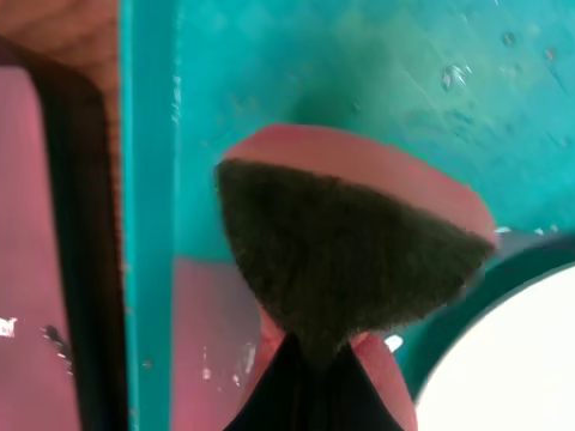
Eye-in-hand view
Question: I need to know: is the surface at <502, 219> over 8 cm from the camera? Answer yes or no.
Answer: Yes.

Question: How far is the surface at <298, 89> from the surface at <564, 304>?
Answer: About 13.2 cm.

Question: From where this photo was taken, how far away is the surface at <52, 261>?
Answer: About 18.5 cm.

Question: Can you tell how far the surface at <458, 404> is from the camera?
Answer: About 15.6 cm.

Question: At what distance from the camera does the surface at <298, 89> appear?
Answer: About 14.9 cm.

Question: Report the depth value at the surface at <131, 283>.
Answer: About 16.4 cm.

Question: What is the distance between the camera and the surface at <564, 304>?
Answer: About 14.2 cm.

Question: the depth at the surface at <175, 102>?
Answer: About 15.8 cm.

